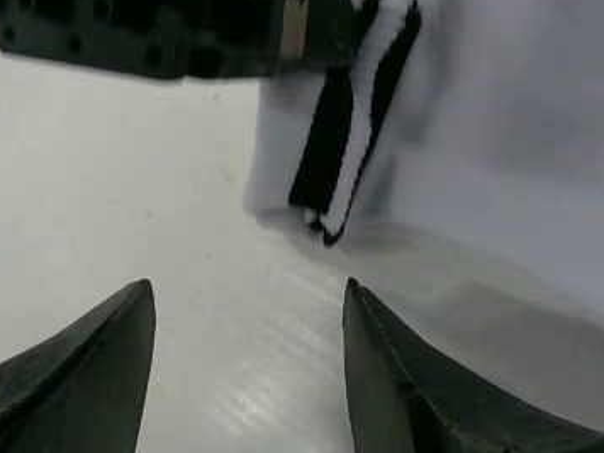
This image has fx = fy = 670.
(1) In this image, should the gripper shift left or right to widen the gap between itself and the white ribbed fabric sock?
Options: right | left
Solution: left
(2) The black strip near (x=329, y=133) is where the white ribbed fabric sock has to end up. Which way does it move, left or right?
Options: left | right
Solution: left
(3) Determine whether a 9 cm forward translation of the gripper moves the fingertips beyond the point level with the black strip.
Options: Yes | No
Solution: Yes
